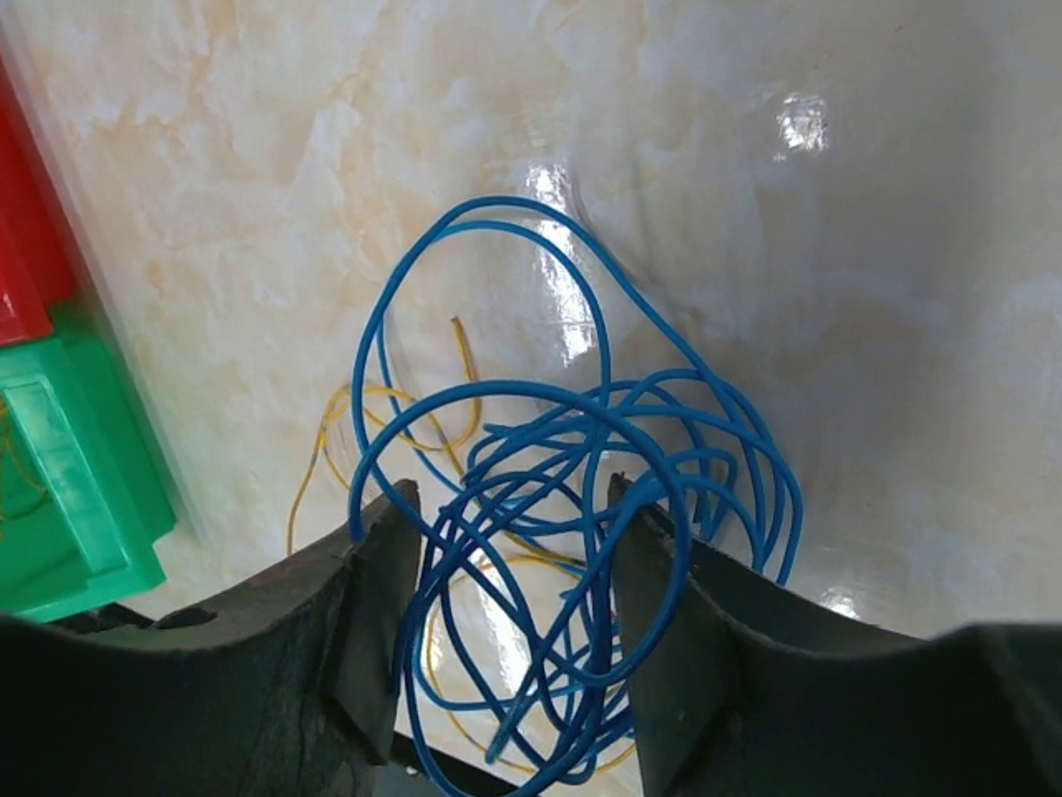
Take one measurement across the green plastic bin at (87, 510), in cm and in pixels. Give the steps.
Actual span: about 12.9 cm
Edge pixels: (87, 319), (87, 608)
Span in the image = 608 - 319 = 289 px
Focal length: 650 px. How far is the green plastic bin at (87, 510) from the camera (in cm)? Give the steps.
Depth = focal length * actual span / span in the image = 650 * 12.9 / 289 = 29.0 cm
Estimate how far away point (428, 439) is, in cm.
19.4
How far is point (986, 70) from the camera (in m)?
0.093
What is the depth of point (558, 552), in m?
0.183
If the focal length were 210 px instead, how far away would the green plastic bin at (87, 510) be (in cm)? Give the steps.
Depth = focal length * actual span / span in the image = 210 * 12.9 / 289 = 9.4 cm
